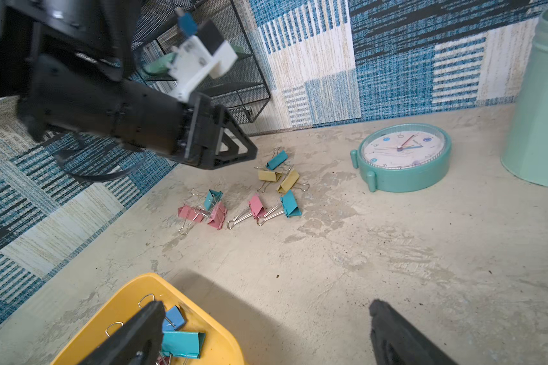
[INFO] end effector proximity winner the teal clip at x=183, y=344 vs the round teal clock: the teal clip
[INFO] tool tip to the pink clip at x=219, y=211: 14.1 inches
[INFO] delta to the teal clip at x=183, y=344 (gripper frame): 4.0 inches left, 7.3 inches down and 3.8 inches forward
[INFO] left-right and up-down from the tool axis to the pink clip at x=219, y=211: 3.8 inches left and 5.6 inches down
